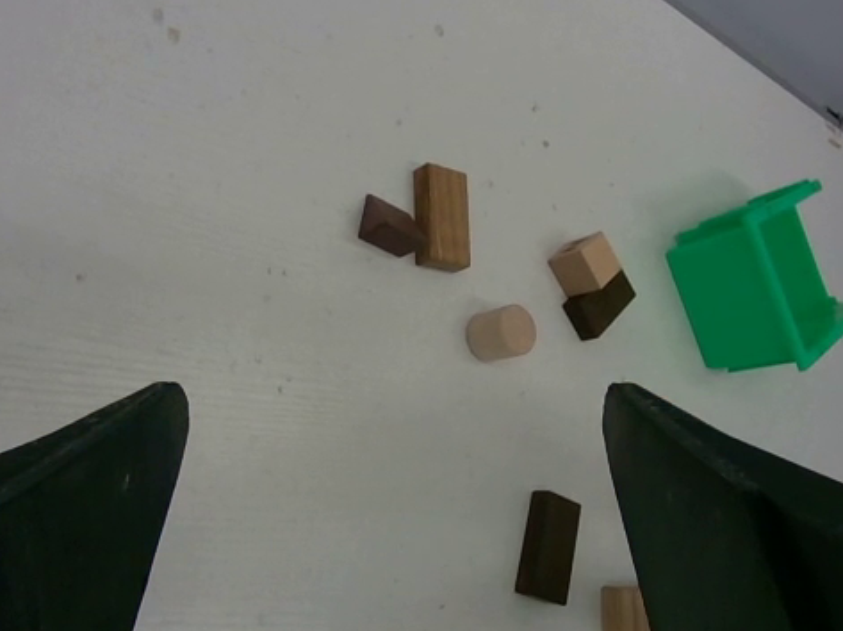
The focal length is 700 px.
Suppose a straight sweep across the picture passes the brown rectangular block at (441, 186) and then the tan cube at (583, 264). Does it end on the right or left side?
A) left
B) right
B
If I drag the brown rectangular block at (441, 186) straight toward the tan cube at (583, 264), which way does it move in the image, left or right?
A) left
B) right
B
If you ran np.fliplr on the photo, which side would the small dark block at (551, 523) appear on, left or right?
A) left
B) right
A
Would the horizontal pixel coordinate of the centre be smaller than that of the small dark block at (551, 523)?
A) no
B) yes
B
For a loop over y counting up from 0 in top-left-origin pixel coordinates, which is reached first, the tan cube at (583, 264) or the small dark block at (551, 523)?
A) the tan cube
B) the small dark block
A
